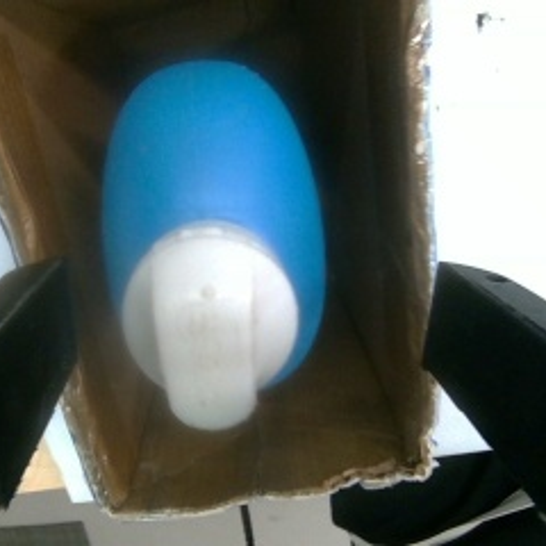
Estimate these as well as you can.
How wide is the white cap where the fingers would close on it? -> 3.1 centimeters wide.
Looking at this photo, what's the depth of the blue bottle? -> Roughly 10.0 centimeters from the viewpoint.
